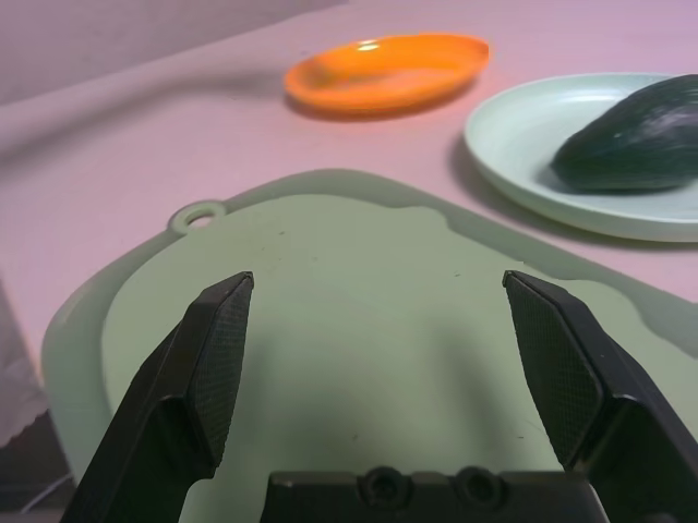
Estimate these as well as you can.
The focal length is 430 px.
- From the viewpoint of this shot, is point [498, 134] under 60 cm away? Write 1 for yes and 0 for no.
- 1
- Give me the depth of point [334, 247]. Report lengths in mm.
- approximately 227 mm
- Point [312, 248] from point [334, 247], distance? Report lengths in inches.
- approximately 0.5 in
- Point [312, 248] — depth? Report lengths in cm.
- approximately 22.9 cm
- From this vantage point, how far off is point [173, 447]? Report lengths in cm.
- approximately 8.1 cm
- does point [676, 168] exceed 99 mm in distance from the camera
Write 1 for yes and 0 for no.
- 1
